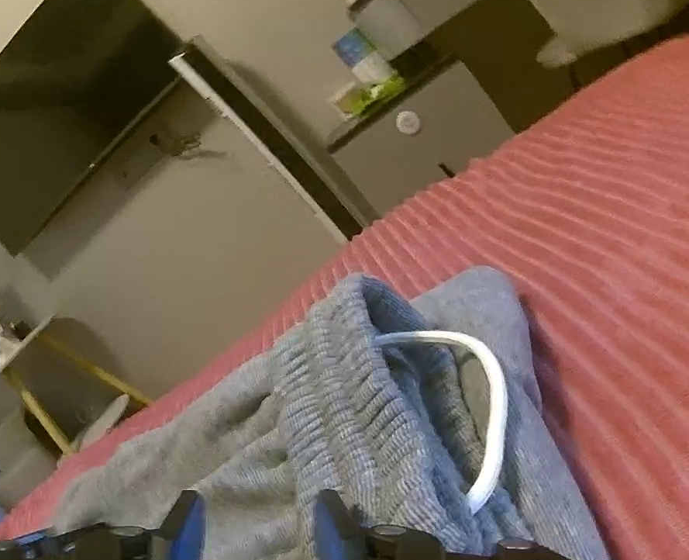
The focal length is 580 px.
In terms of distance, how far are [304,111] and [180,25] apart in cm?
46.8

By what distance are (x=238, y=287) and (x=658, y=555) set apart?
1861 mm

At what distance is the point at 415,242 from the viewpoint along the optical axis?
0.445 metres

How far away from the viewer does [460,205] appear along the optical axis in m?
0.435

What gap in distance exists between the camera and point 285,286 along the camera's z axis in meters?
1.905

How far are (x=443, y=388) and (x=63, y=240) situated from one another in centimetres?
202.4

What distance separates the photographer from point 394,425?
155mm

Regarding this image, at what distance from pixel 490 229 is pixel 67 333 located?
203.7 centimetres

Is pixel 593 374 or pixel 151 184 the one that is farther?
pixel 151 184

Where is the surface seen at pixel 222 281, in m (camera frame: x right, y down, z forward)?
(-0.405, 0.003, 1.926)

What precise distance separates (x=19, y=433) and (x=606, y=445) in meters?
2.405

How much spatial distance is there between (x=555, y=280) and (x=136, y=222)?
181.4 cm

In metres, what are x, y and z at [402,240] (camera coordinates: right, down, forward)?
(0.047, -0.033, 0.469)

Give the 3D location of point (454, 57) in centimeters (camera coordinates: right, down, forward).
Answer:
(26.6, -52.6, 128.3)

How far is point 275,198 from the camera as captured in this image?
5.972 ft

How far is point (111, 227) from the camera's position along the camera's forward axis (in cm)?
189.1

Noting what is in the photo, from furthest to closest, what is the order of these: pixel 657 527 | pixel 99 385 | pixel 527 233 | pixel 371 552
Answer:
pixel 99 385
pixel 527 233
pixel 657 527
pixel 371 552

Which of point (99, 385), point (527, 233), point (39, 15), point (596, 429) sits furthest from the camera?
point (99, 385)

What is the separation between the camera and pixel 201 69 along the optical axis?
149.2 cm

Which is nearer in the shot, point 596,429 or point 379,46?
point 596,429

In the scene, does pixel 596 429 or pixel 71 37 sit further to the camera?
pixel 71 37

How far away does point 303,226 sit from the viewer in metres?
1.836

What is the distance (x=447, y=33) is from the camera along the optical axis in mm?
1269
